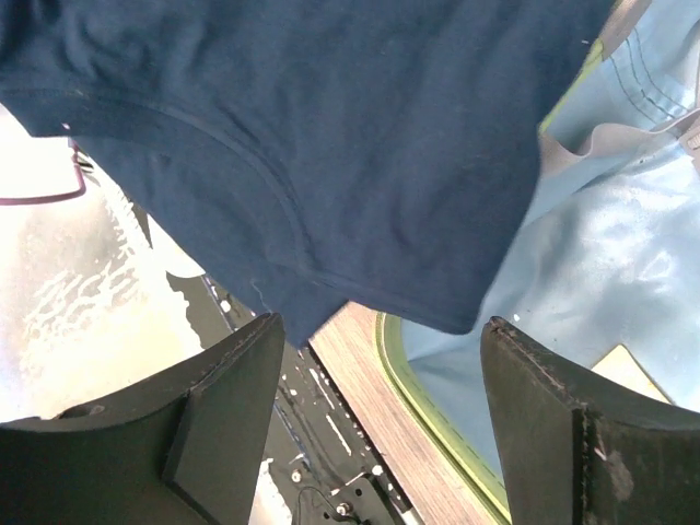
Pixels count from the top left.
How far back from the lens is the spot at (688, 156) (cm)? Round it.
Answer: 27 centimeters
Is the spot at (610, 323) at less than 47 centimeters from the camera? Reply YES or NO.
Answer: YES
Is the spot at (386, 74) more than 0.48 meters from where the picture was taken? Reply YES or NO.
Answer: NO
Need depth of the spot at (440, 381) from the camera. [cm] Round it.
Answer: 27 centimeters
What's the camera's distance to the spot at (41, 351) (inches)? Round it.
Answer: 25 inches
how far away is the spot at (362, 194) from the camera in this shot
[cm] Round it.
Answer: 26 centimeters
